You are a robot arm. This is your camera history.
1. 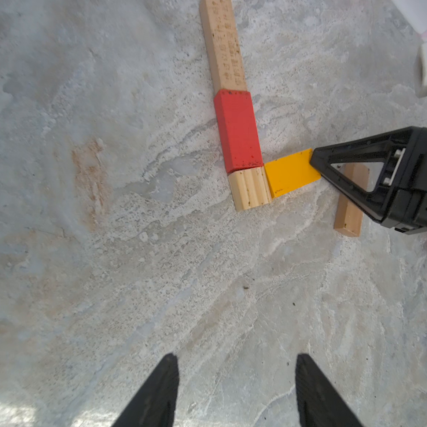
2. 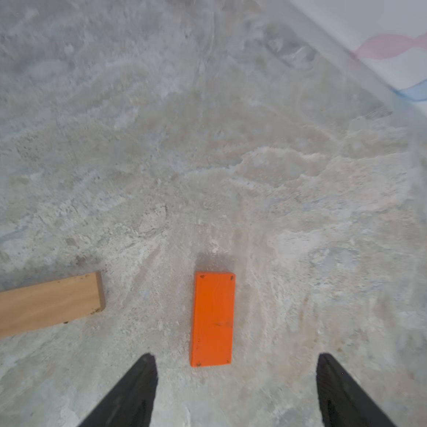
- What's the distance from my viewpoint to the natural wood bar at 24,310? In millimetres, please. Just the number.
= 143
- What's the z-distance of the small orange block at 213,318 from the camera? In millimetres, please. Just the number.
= 174
